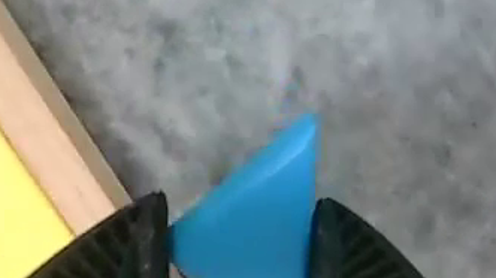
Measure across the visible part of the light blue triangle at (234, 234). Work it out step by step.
Real size ≈ 2.4 cm
Edges: (172, 229), (309, 241)
Size in pixels = √((309 − 172)² + (241 − 229)²) = 138 px
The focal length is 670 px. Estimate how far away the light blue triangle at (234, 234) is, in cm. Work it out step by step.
Depth = focal length × real size ÷ size in pixels = 670 × 2.4 ÷ 138 = 11.7 cm
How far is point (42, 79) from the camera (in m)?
0.122
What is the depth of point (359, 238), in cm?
11.2
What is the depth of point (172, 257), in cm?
12.2
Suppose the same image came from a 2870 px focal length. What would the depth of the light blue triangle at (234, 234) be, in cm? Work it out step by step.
Depth = focal length × real size ÷ size in pixels = 2870 × 2.4 ÷ 138 = 49.9 cm
